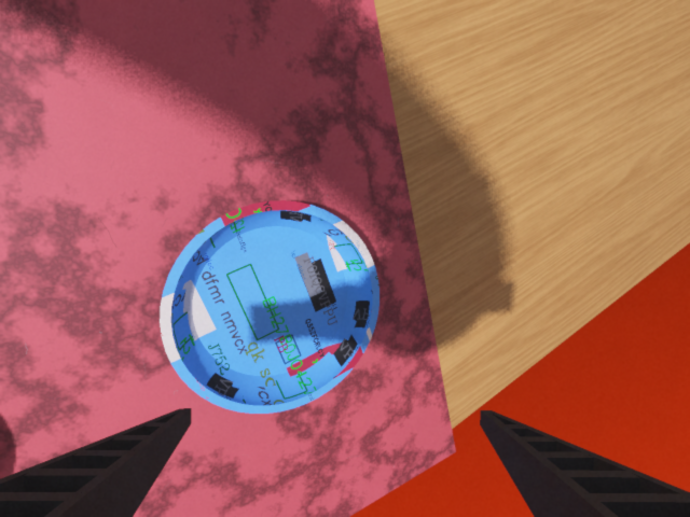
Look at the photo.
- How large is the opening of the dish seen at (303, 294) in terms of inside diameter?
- 10 cm
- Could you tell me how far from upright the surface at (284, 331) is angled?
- 90°
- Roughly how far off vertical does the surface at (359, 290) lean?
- 37°
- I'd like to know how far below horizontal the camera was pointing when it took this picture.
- 64°
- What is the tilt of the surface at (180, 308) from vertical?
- 36°
